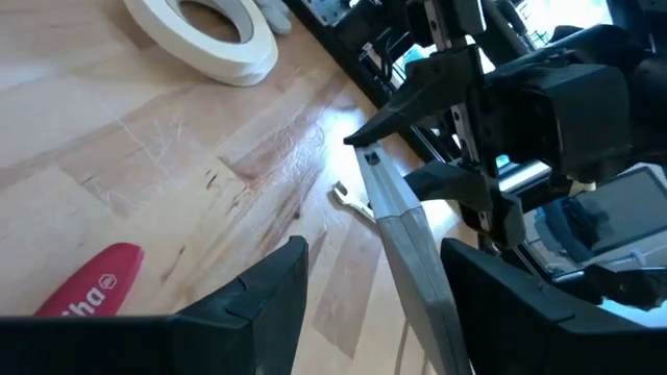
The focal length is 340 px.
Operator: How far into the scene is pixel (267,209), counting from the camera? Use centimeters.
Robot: It's roughly 26.1 cm from the lens.
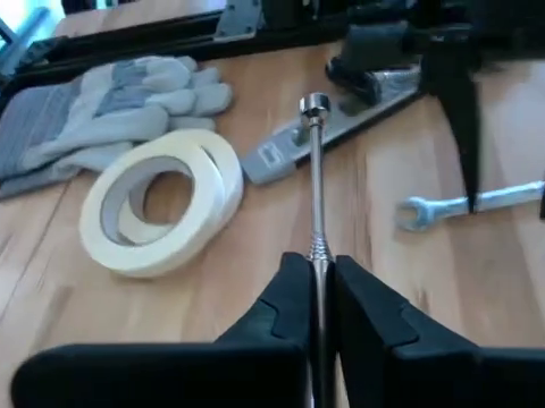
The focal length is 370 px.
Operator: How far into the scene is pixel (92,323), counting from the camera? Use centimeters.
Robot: It's roughly 28.4 cm from the lens.
